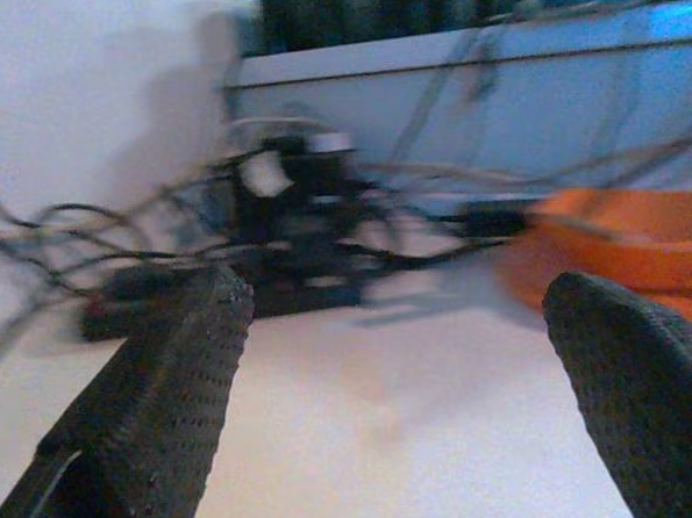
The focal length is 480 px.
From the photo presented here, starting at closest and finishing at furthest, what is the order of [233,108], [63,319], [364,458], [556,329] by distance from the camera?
[556,329], [364,458], [63,319], [233,108]

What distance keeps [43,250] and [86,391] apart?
491mm

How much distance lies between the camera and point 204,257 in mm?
452

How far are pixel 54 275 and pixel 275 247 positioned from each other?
9.49 inches

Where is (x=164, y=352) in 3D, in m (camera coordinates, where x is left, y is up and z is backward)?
(0.026, -0.013, -0.068)

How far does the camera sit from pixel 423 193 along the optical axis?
637mm

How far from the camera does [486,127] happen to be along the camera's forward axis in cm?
57.8

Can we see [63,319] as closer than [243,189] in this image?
Yes

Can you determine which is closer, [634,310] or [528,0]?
[634,310]

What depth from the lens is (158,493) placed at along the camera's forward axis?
6.3cm

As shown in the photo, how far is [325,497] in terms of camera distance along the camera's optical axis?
234 mm

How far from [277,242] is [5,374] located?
0.23 m

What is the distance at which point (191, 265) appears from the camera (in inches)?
16.96

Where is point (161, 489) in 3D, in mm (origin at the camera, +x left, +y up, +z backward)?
(25, -31, -64)

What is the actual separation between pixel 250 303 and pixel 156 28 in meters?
0.63

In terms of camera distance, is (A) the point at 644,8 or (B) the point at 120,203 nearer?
(A) the point at 644,8

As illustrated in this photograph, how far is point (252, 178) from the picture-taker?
0.56 metres

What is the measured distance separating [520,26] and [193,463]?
577 mm

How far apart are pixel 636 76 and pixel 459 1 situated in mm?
233

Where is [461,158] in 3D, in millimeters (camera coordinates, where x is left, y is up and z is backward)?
(-148, 130, -604)

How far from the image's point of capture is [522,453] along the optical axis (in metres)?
0.24

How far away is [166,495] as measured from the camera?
0.07 meters

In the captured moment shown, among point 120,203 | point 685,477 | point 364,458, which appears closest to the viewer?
point 685,477
